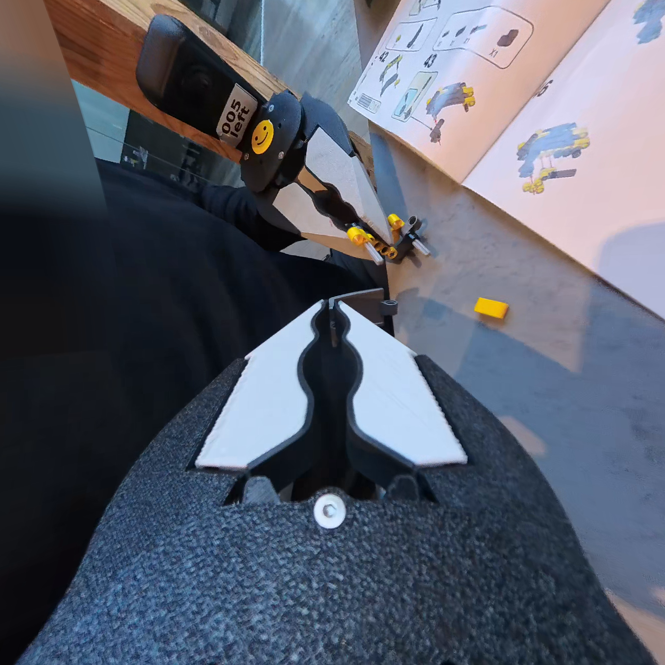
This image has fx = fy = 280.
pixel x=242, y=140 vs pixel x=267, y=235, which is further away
pixel x=267, y=235
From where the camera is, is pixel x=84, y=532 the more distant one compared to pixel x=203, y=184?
no
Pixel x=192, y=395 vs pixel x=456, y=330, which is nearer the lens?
pixel x=456, y=330
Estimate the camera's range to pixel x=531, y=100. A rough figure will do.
approx. 15 centimetres
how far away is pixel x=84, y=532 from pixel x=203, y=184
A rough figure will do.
approx. 43 centimetres
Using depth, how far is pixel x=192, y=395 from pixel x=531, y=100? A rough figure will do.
approx. 29 centimetres
